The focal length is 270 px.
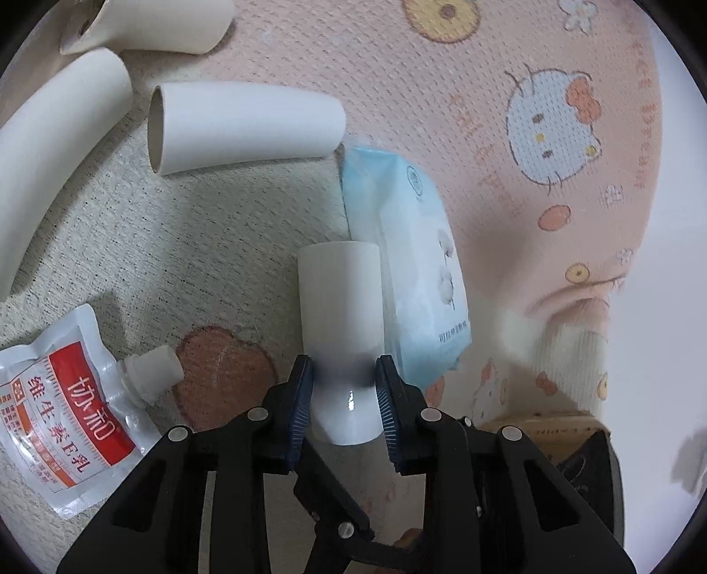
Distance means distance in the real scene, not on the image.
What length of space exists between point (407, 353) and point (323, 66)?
0.650 feet

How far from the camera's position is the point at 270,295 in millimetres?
133

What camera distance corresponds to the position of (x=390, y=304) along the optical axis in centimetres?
15.4

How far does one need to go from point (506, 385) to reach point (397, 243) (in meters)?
0.47

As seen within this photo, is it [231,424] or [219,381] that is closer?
[231,424]

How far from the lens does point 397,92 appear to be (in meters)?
0.17

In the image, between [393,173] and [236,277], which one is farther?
[393,173]

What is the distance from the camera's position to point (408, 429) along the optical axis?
76 mm

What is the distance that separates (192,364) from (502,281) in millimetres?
466

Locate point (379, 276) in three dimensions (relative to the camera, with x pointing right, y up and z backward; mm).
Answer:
(15, 9, -131)

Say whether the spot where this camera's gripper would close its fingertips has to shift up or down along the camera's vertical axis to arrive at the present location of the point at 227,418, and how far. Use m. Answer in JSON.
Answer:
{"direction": "down", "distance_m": 0.022}

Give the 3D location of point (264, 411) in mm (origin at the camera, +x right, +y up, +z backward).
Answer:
(-28, -38, -80)

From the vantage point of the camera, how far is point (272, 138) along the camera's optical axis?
108 mm

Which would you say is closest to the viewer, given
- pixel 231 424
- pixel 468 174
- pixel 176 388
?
pixel 231 424

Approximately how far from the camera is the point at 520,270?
411 millimetres

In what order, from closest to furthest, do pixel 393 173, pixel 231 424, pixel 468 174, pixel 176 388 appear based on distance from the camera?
pixel 231 424 < pixel 176 388 < pixel 393 173 < pixel 468 174

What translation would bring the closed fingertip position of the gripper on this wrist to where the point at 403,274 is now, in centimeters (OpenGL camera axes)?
(3.1, 4.6, -2.2)

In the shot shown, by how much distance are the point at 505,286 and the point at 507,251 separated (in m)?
0.09

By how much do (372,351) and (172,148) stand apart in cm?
12.3

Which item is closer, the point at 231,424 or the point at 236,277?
the point at 231,424

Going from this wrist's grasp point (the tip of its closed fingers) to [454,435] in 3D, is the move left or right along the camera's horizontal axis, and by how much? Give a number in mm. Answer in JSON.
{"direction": "right", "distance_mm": 31}

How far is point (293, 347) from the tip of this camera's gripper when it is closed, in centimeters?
3.1

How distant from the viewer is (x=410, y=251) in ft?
0.50

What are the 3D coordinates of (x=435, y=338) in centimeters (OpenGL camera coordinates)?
(5.1, -2.6, -15.3)

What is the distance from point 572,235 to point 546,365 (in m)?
0.28

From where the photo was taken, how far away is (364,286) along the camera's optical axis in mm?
123

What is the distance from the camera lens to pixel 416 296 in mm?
152
